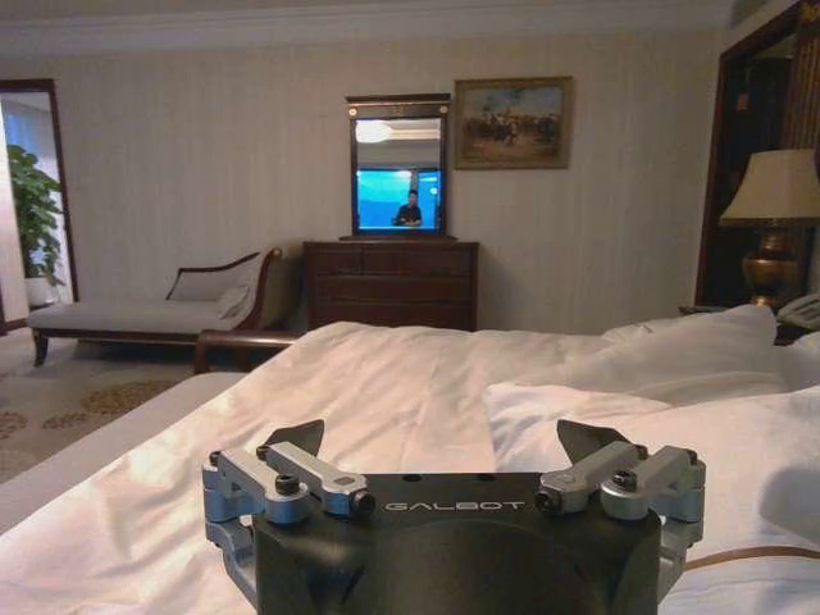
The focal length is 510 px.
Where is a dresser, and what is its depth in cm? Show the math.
Location: (388, 282)
Opposite edges: (304, 282), (475, 285)
Size in pixels = sqrt((475 - 304)^2 + (285 - 282)^2) = 171 px
Physical size: about 111.3 cm
Distance from the camera = focal length * physical size / size in pixels = 510 * 111.3 / 171 = 331.9 cm
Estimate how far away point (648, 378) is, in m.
0.794
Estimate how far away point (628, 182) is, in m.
3.476
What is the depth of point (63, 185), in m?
3.910
